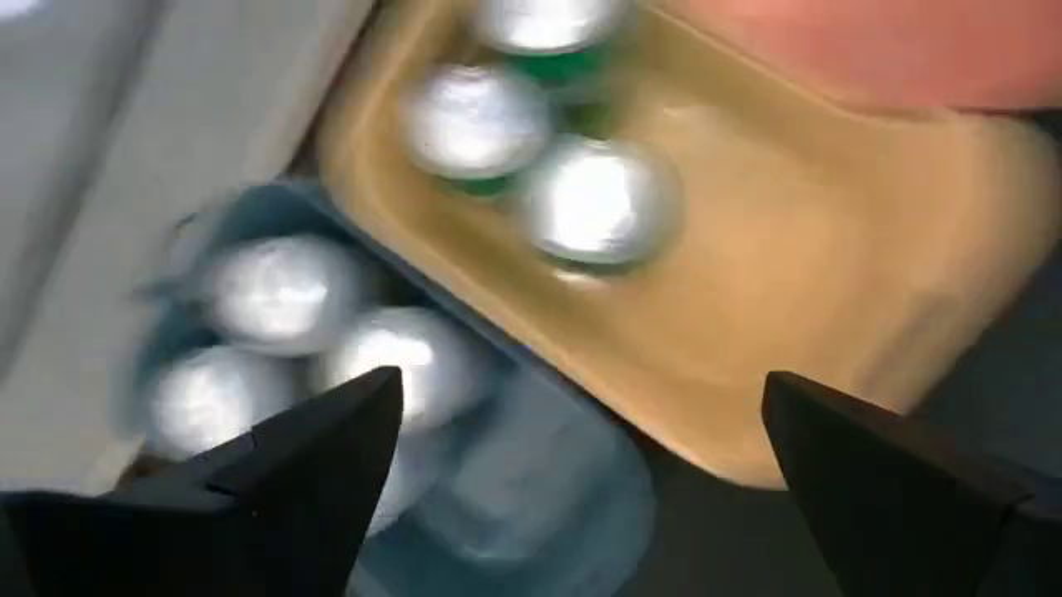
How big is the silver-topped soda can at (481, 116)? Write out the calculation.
Physical size: about 5.6 cm
Edge pixels: (450, 179), (506, 68)
Size in pixels = sqrt((506 - 450)^2 + (179 - 68)^2) = 124 px
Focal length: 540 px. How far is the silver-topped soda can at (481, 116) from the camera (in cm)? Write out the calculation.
Depth = focal length * physical size / size in pixels = 540 * 5.6 / 124 = 24.4 cm
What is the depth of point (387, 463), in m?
0.098
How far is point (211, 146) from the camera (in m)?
0.440
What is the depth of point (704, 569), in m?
0.346
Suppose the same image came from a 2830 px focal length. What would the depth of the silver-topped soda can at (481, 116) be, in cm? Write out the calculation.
Depth = focal length * physical size / size in pixels = 2830 * 5.6 / 124 = 127.8 cm
